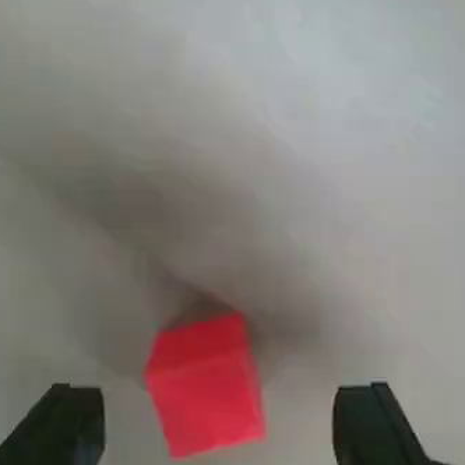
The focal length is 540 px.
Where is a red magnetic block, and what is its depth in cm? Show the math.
Pixel: (201, 377)
Endpoints: (188, 325), (218, 447)
Size in pixels = sqrt((218 - 188)**2 + (447 - 325)**2) = 126 px
Actual size ~ 4.5 cm
Distance from the camera = focal length * actual size / size in pixels = 540 * 4.5 / 126 = 19.3 cm
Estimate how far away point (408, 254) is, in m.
0.211
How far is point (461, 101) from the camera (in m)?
0.198
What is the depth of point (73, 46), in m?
0.187
